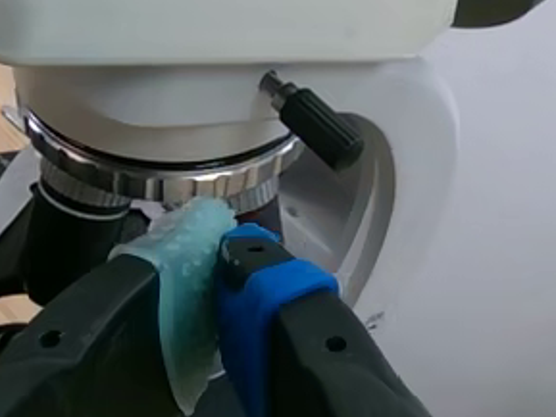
Q: For my depth test, please say which of the spot at pixel (x=510, y=241) and the spot at pixel (x=399, y=275) is the farther object.
A: spot at pixel (x=510, y=241)
Q: For my depth test, please say which of the spot at pixel (x=478, y=377) and the spot at pixel (x=510, y=168) is the farther object.
A: spot at pixel (x=478, y=377)
Q: For my depth test, please say which of the spot at pixel (x=441, y=339) and the spot at pixel (x=245, y=12) is the farther object.
A: spot at pixel (x=441, y=339)
Q: Report the depth value at the spot at pixel (x=506, y=62). Measure in inches.
A: 42.4
Q: Estimate how far the spot at pixel (x=506, y=62) lies from the spot at pixel (x=510, y=168) in the physical scene. Measure in inches.
A: 6.5
